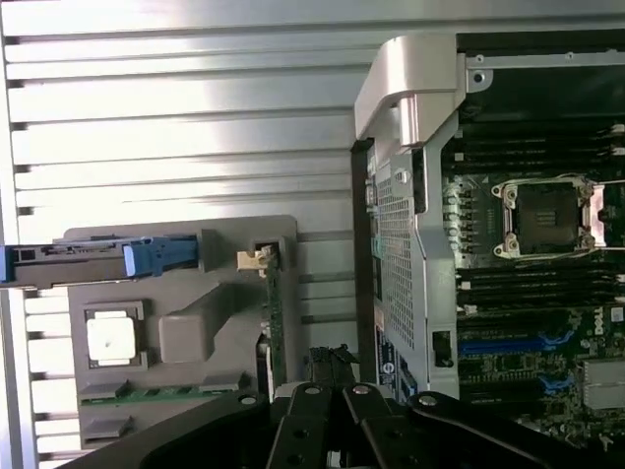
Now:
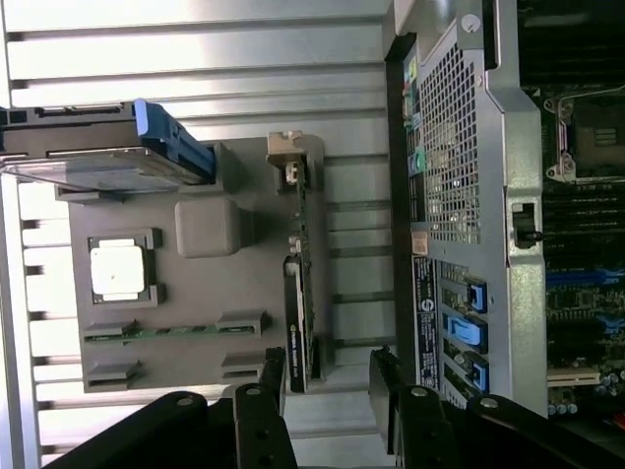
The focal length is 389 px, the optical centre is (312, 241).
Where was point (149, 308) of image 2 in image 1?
[139, 372]
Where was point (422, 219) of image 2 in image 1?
[381, 298]
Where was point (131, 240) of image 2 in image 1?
[123, 312]
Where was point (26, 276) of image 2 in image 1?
[28, 341]
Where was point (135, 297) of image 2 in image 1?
[127, 362]
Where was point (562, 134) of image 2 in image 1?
[507, 217]
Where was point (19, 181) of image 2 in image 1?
hidden
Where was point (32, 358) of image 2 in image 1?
[34, 414]
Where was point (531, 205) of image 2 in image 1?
[448, 332]
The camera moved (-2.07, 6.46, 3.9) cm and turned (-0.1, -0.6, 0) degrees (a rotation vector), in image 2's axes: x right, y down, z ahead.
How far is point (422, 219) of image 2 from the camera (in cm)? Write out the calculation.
Match in image 1: (381, 298)
Lens distortion: small
Without the rotation = (381, 298) rotated by (0.1, 0.6, 0) degrees = (385, 297)
Parallax in y = 297 - 219 = 78 px
Pixels from centre = 297 - 241 = 56 px
Depth = (focal length * move down - pixels from centre * move ahead) / parallax = (389 * 6.46 - 56 * 3.9) / 78 = (2512.94 - 218.4) / 78 = 2294.54 / 78 = 29.4 cm
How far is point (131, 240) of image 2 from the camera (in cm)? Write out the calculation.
Match in image 1: (123, 312)
Lens distortion: small
Without the rotation = (123, 312) rotated by (0.1, 0.6, 0) degrees = (128, 311)
Parallax in y = 311 - 240 = 71 px
Pixels from centre = 311 - 241 = 70 px
Depth = (focal length * move down - pixels from centre * move ahead) / parallax = (389 * 6.46 - 70 * 3.9) / 71 = (2512.94 - 273) / 71 = 2239.94 / 71 = 31.5 cm
